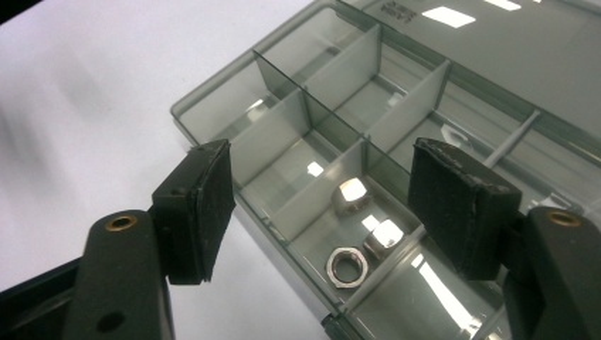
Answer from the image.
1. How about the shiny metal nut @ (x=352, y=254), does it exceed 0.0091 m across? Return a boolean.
True
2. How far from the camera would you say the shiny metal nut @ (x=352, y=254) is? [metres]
0.161
